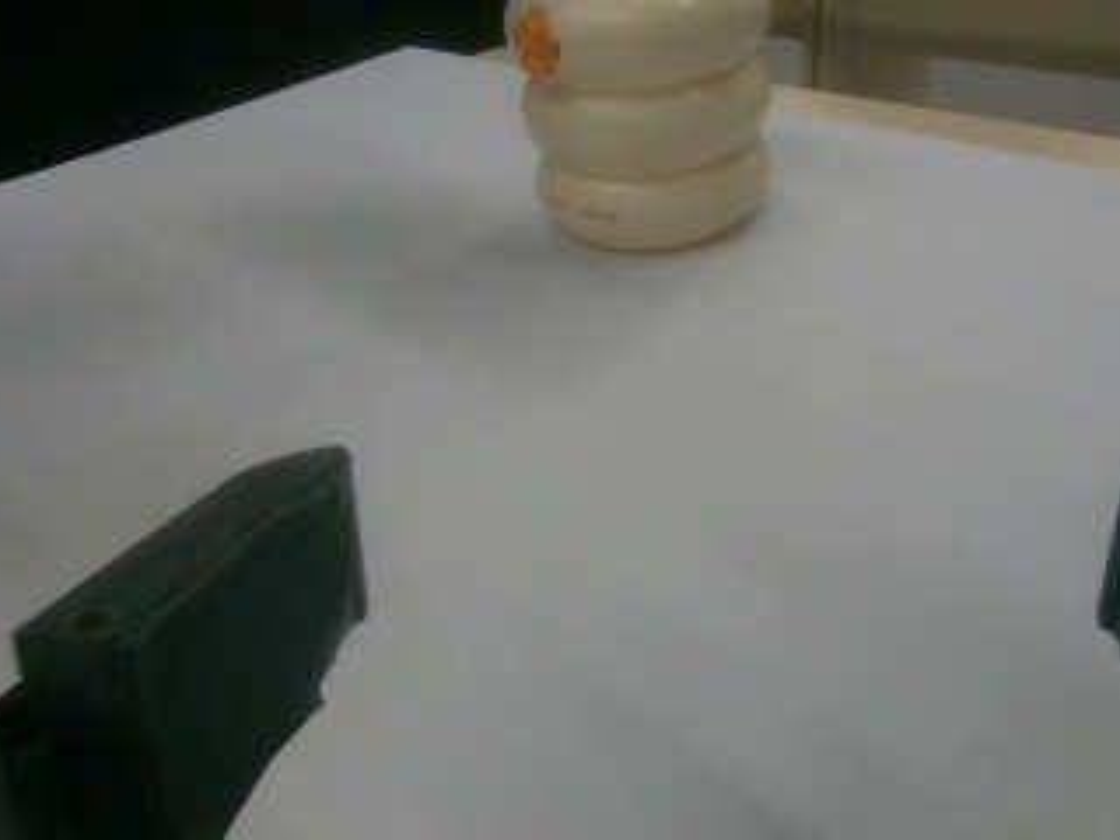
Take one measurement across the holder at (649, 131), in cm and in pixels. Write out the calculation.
Actual span ≈ 9.3 cm
Opposite edges: (530, 126), (761, 126)
Span in pixels = 761 - 530 = 231 px
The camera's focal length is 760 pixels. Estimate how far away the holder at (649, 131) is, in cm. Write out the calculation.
Depth = focal length · actual span / span in pixels = 760 · 9.3 / 231 = 30.6 cm
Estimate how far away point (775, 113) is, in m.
0.435
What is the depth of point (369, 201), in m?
0.386
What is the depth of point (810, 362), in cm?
25.9
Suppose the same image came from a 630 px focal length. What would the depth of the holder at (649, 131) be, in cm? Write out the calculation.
Depth = focal length · actual span / span in pixels = 630 · 9.3 / 231 = 25.4 cm
